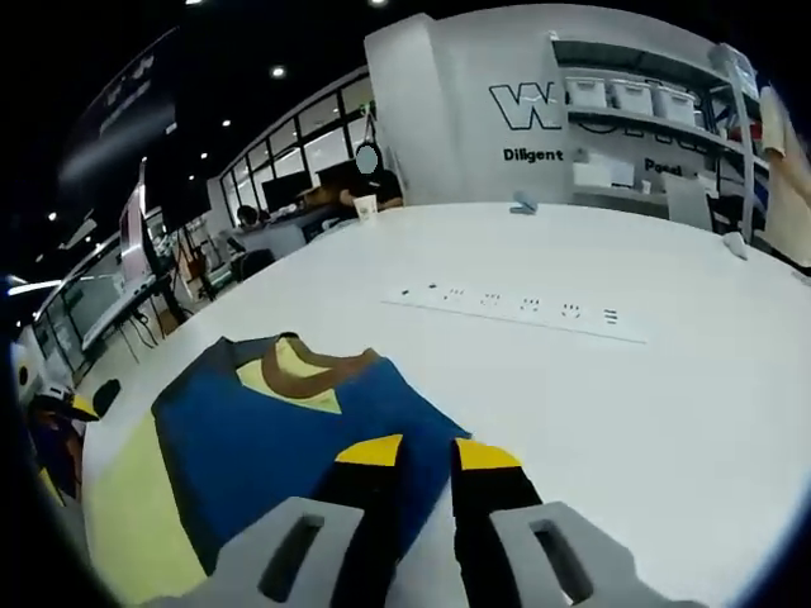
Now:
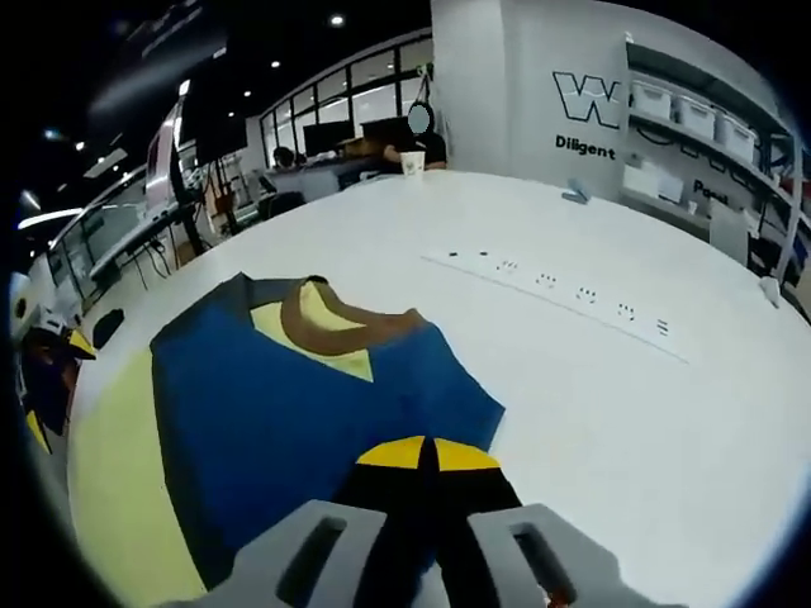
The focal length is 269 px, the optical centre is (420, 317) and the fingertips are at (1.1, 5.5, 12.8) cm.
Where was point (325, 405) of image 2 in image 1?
[304, 438]
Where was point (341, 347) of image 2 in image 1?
[313, 390]
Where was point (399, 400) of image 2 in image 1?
[364, 426]
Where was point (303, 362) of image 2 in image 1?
[283, 407]
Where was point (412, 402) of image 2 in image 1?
[375, 425]
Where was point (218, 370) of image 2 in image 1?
[215, 422]
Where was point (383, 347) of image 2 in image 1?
[347, 384]
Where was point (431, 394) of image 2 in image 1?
[390, 417]
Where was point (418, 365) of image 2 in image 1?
[377, 395]
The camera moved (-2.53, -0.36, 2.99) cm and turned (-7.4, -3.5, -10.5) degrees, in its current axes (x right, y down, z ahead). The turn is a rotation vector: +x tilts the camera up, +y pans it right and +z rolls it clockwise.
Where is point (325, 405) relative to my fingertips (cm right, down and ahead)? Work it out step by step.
Same point in image 1: (304, 438)
Lens distortion: too large to triangulate
Depth by eye ≈ 13.9 cm
Right of the camera ≈ -5.4 cm
Down from the camera ≈ 5.0 cm
Offset = (right, down, depth) - fingertips = (-5.4, 5.0, 13.9) - (1.1, 5.5, 12.8) = (-6.5, -0.5, 1.1) cm
Between the fingers? no
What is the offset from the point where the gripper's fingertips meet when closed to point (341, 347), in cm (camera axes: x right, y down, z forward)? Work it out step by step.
Same point in image 1: (313, 390)
Lens distortion: too large to triangulate
Depth by eye ≈ 17.4 cm
Right of the camera ≈ -5.3 cm
Down from the camera ≈ 2.0 cm
Offset = (right, down, depth) - fingertips = (-5.3, 2.0, 17.4) - (1.1, 5.5, 12.8) = (-6.4, -3.5, 4.6) cm
Between the fingers? no
